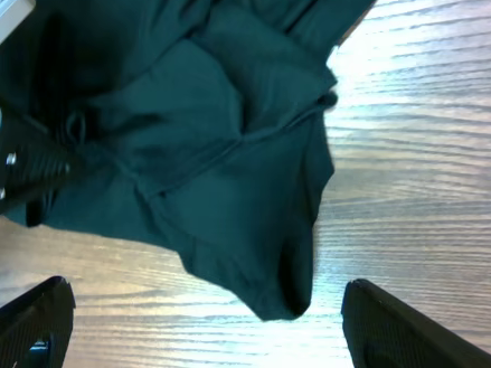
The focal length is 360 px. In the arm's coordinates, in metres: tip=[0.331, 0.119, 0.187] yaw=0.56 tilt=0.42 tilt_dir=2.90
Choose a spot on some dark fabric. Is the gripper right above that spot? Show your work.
Dark fabric: at (163, 56)
Where the gripper would land: (280, 184)
Gap right in the image ≈ -0.083 m
Gap up in the image ≈ 0.091 m
Image right, in the arm's axes = (cos(yaw), sin(yaw)) = (cos(0.56), sin(0.56)) = (0.847, 0.531)
Image up, in the arm's axes = (-sin(yaw), cos(yaw)) = (-0.531, 0.847)
Move = gap right × image right + gap up × image up = -0.083 × (0.847, 0.531) + 0.091 × (-0.531, 0.847) = (-0.119, 0.033) m
New position = tip + move = (0.331, 0.119) + (-0.119, 0.033) = (0.212, 0.152) m
Length of the move = √((-0.119)² + 0.033²) = 0.123 m
Lined up (within 0.02 m)? 0.123 ≥ 0.02, so no
